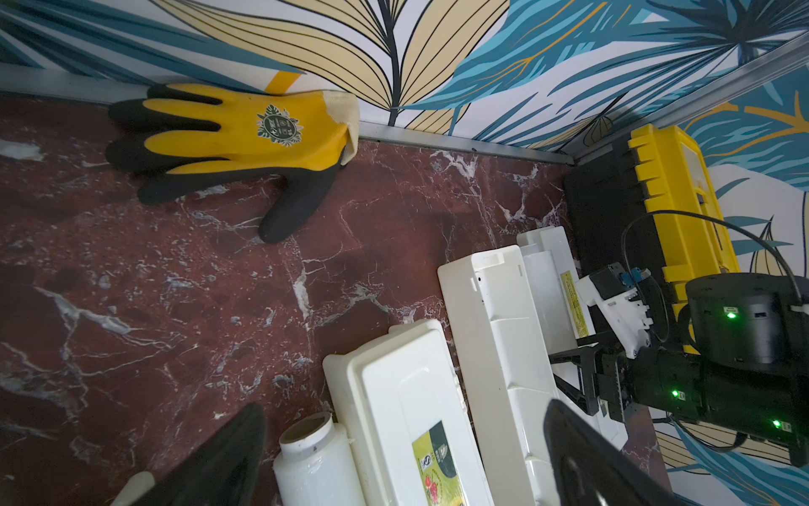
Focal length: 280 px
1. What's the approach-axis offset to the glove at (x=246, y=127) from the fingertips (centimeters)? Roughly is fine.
21
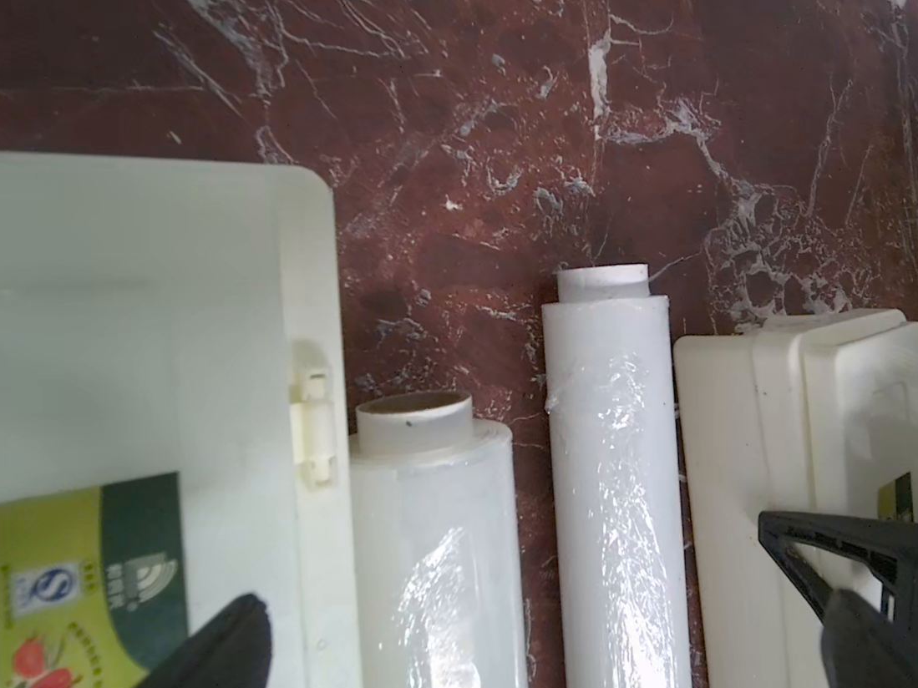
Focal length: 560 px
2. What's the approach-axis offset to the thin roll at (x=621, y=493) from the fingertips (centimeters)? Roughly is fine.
10
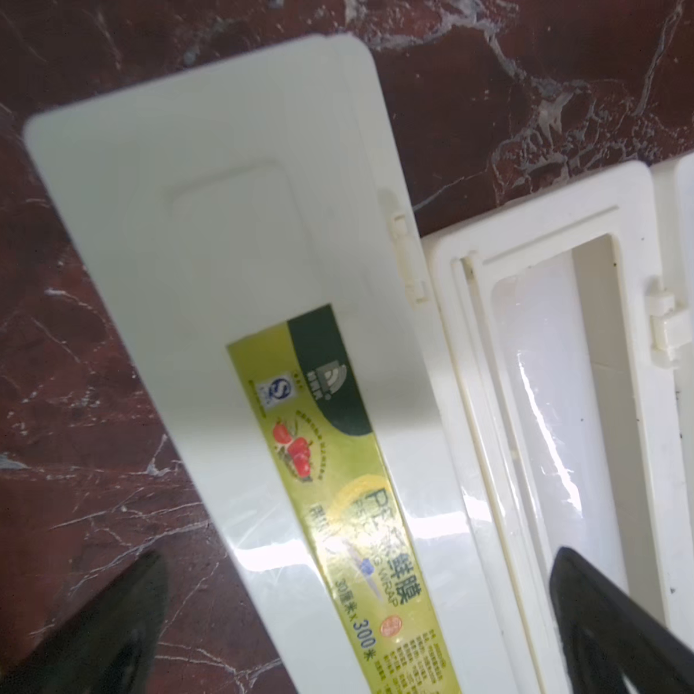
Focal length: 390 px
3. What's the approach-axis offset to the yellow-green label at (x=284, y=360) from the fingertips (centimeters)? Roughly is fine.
3
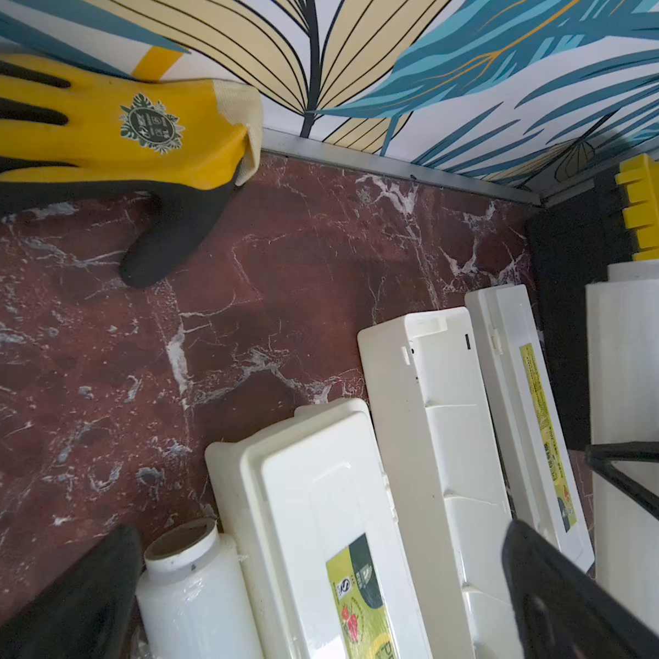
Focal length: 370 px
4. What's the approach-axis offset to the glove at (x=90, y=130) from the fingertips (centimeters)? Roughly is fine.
19
